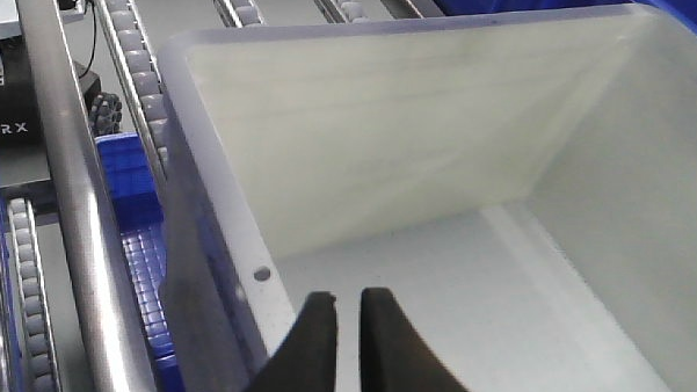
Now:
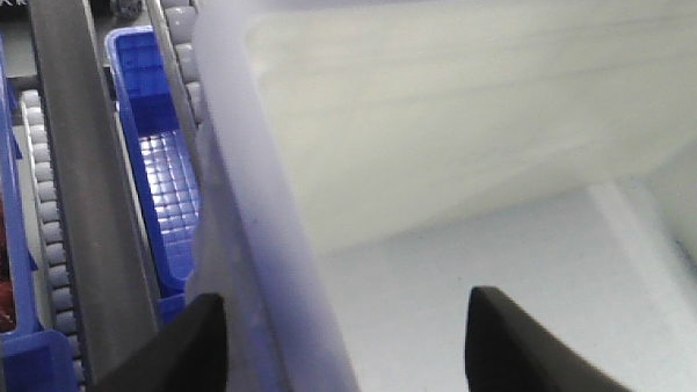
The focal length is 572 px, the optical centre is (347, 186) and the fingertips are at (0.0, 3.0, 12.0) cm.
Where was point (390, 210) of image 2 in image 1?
[315, 215]
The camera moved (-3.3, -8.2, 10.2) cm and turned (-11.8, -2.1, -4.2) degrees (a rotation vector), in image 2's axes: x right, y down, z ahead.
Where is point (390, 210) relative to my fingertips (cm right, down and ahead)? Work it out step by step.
Match in image 1: (315, 215)
Lens distortion: small
With the camera's turn undone = (315, 215) rotated by (11.8, 2.1, 4.2) degrees = (338, 95)
Parallax in y = 95 - 210 = -115 px
Pixels from centre = 95 - 186 = -91 px
Depth = (focal length · move down - pixels from centre · move ahead) / parallax = (572 · (-8.2) - (-91) · 10.2) / (-115) = (-4690.4 - (-928.2)) / (-115) = -3762.2 / (-115) = 32.7 cm
Right of the camera = (x - centre x) · depth / focal length = (390 - 347) · 32.7 / 572 = 2.5 cm
Down from the camera = (y - centre y) · depth / focal length = (210 - 186) · 32.7 / 572 = 1.4 cm
Offset = (right, down, depth) - fingertips = (2.5, 1.4, 32.7) - (0.0, 3.0, 12.0) = (2.5, -1.6, 20.7) cm
Between the fingers? no
